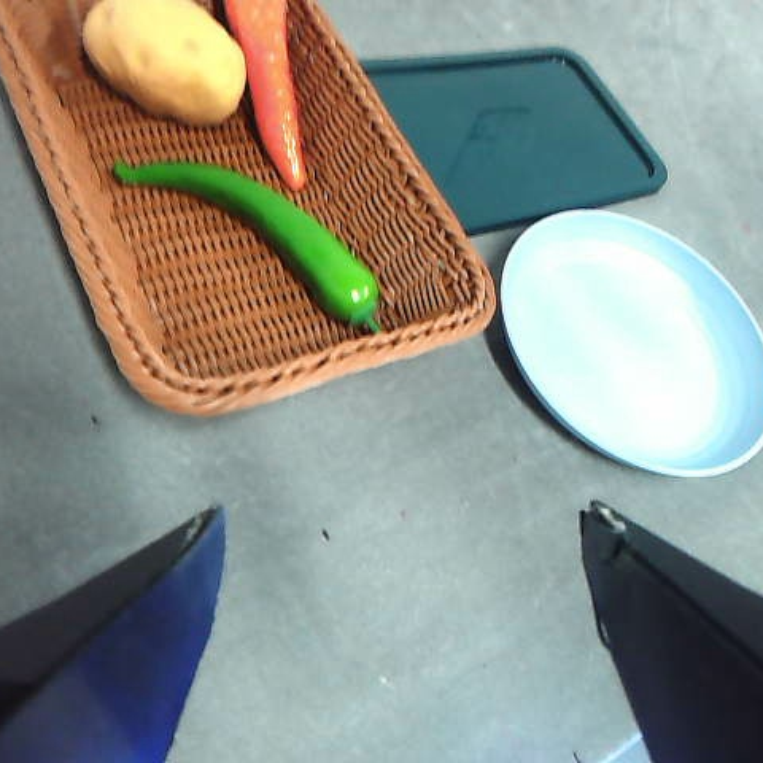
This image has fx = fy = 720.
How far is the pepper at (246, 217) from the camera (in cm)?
39.9
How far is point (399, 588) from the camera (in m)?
0.35
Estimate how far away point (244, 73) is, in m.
0.42
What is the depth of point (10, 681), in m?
0.07
